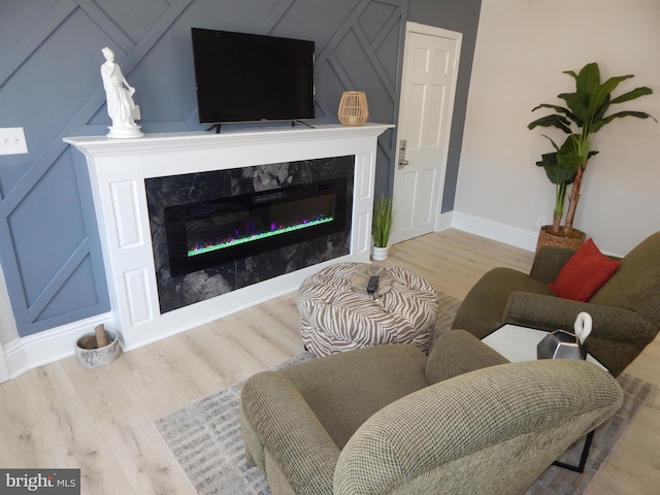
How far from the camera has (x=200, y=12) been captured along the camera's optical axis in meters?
2.48

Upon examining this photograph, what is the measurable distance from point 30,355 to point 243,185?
156cm

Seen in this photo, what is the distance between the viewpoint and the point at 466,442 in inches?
31.2

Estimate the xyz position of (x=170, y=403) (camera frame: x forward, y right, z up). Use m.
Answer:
(2.13, -0.80, -0.78)

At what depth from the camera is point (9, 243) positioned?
7.16 feet

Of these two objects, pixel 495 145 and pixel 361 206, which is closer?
pixel 361 206

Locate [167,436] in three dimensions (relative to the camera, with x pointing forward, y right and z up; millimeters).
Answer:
(1925, -736, -858)

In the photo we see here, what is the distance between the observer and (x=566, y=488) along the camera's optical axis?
1.72 m

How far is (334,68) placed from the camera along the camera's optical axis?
3256 mm

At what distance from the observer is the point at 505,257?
166 inches

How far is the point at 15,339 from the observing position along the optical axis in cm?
232

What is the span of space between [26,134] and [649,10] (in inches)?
171

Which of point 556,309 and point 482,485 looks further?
point 556,309

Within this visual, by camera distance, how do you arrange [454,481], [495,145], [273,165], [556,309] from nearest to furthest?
[454,481] < [556,309] < [273,165] < [495,145]

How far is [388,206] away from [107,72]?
2557 mm

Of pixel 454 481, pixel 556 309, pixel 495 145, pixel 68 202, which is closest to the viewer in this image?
pixel 454 481

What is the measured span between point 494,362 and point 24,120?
2407 millimetres

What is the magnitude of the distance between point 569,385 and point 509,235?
3.91 meters

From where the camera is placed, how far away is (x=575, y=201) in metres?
3.68

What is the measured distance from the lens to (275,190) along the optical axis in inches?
119

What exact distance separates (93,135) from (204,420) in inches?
63.3

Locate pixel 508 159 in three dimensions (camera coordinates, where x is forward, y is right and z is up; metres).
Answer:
(4.36, 1.84, 0.91)

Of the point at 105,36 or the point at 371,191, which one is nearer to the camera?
the point at 105,36
